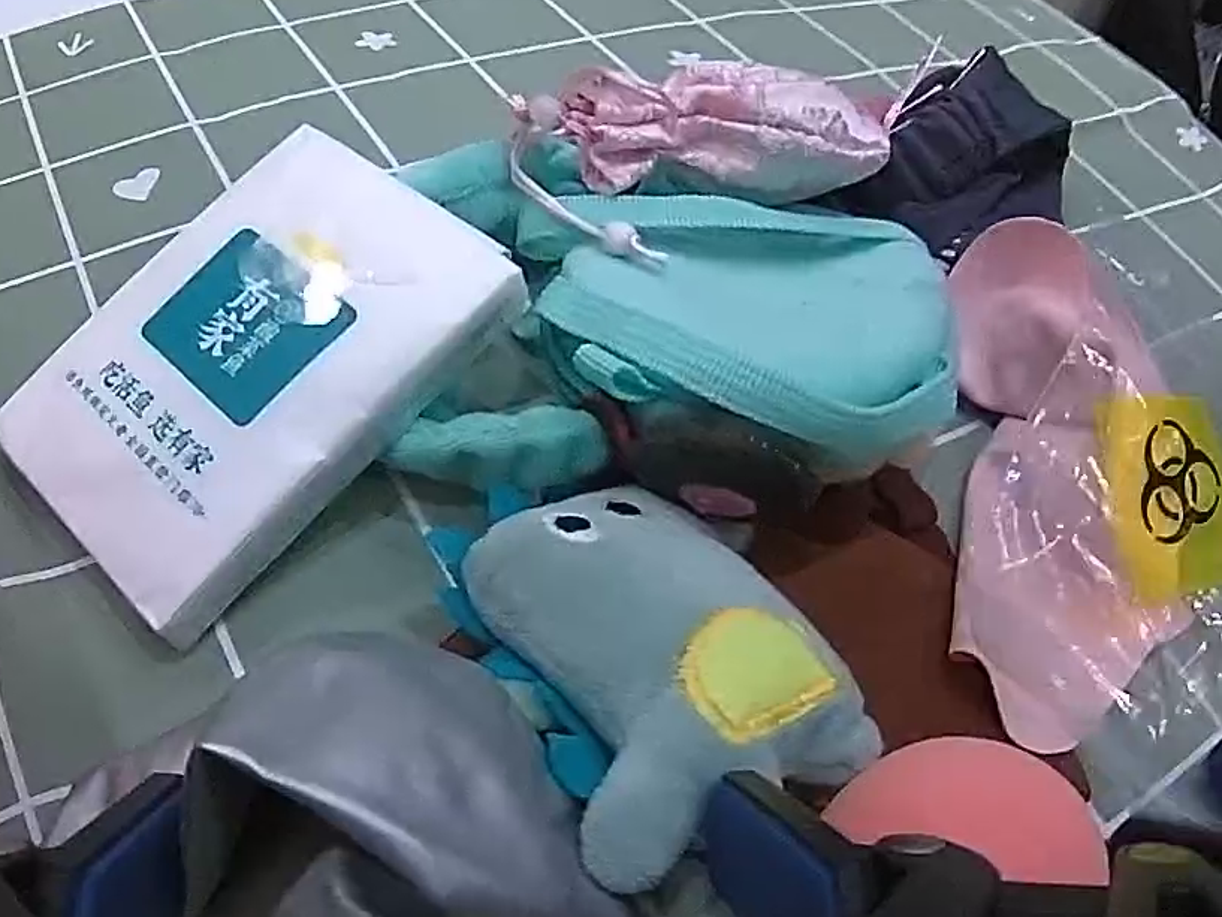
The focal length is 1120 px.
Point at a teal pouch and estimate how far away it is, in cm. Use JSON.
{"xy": [733, 308], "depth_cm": 21.1}
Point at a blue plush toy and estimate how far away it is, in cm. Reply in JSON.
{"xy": [658, 638], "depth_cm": 17.1}
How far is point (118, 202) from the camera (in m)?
0.294
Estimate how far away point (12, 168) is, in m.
0.306
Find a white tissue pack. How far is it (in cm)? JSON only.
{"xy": [269, 368], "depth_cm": 21.2}
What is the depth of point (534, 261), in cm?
24.5
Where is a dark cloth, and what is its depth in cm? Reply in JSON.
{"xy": [972, 144], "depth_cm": 27.3}
